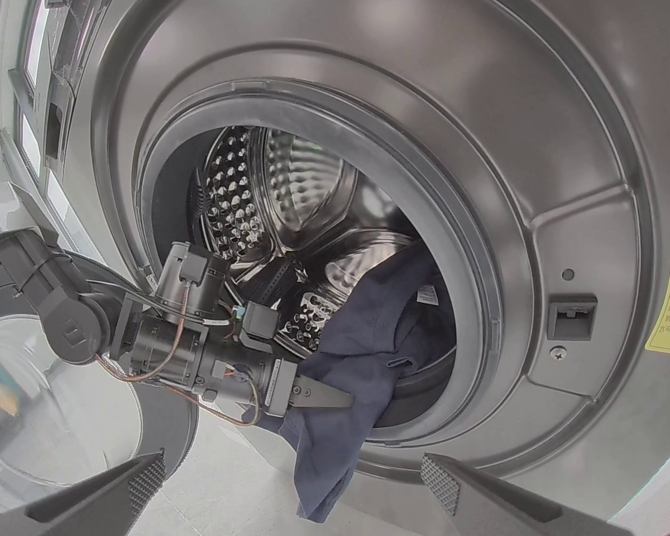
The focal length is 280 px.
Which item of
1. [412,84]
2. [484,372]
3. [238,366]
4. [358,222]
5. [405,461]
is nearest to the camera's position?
[412,84]

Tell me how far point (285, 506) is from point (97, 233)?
2.034ft

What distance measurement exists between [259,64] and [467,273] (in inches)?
5.18

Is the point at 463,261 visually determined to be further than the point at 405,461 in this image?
No

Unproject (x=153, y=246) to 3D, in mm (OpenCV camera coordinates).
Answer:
(-175, -27, 236)

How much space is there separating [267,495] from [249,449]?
0.541 ft

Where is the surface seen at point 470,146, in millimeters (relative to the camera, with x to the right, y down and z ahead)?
(51, -46, 99)

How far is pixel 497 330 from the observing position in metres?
0.124

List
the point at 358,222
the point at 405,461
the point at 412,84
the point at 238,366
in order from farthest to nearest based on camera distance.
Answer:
the point at 358,222 → the point at 405,461 → the point at 238,366 → the point at 412,84

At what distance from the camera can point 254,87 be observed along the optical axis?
0.385 feet

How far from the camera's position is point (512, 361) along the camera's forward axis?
12.9 cm

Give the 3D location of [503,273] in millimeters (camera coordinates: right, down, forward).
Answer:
(73, 0, 114)

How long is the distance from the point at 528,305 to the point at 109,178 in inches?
13.37

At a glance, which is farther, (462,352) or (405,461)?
(405,461)

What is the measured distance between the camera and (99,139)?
188mm

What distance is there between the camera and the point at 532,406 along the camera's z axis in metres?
0.133

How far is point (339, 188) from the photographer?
0.449 m

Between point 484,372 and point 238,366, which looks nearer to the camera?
point 484,372

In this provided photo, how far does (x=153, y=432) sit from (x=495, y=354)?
0.409 m

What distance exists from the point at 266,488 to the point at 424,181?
678mm

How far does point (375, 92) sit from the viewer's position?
10.3 cm

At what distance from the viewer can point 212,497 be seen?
0.485m

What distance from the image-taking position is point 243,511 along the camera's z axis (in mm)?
443
